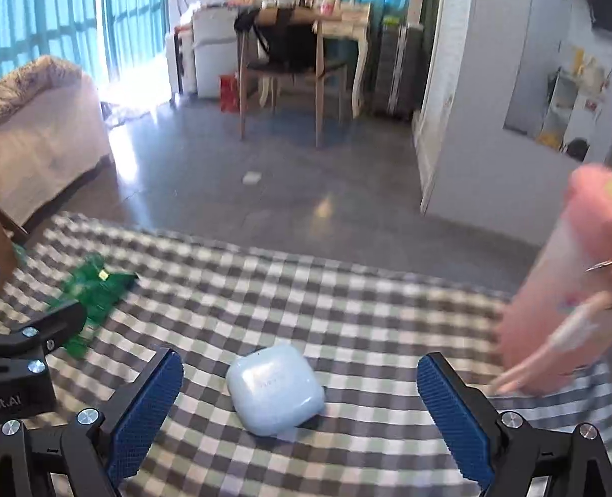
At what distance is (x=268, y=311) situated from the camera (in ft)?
0.695

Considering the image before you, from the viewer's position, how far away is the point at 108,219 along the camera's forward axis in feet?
3.714

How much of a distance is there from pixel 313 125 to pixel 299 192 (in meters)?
0.803

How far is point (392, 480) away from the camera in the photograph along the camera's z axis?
13.0cm

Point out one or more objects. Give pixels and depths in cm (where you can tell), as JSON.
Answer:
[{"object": "pale blue rounded case", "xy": [276, 389], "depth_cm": 15.4}, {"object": "bed", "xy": [8, 144]}]

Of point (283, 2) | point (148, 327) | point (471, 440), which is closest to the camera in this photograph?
point (471, 440)

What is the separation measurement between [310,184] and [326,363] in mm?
1206

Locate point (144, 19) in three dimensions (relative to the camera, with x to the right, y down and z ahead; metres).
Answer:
(-1.652, -2.412, 2.255)

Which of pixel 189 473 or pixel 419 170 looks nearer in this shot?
pixel 189 473

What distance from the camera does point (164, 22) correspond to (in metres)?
2.272

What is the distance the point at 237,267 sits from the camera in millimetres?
237

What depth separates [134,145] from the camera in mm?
1698

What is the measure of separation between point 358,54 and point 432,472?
225.0 cm

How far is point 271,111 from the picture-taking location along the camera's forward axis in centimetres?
205.7

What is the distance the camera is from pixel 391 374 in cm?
18.0

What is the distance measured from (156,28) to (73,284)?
133.46 inches

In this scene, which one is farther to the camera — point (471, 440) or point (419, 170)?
point (419, 170)

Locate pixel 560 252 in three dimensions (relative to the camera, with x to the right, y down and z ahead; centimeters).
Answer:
(13.8, 0.0, 12.7)
